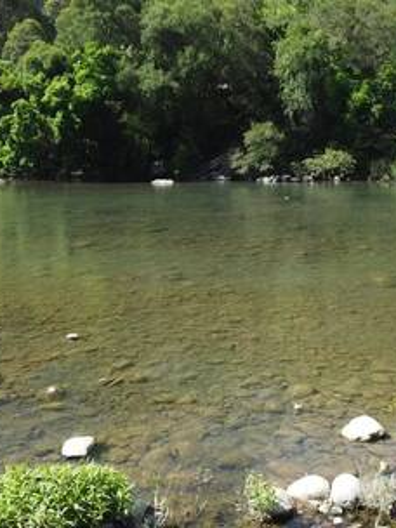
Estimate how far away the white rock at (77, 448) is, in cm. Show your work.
Endpoints: (61, 447), (94, 446)
True size ≈ 35.6 cm
Apparent size = √((94 - 61)² + (447 - 446)²) = 33 px
Focal length ≈ 760 px
Depth = focal length × true size / apparent size = 760 × 35.6 / 33 = 819.9 cm
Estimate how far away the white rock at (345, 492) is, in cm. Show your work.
Endpoints: (345, 473), (345, 508)
True size ≈ 32.0 cm
Apparent size = 508 - 473 = 35 px
Depth = focal length × true size / apparent size = 760 × 32.0 / 35 = 694.9 cm
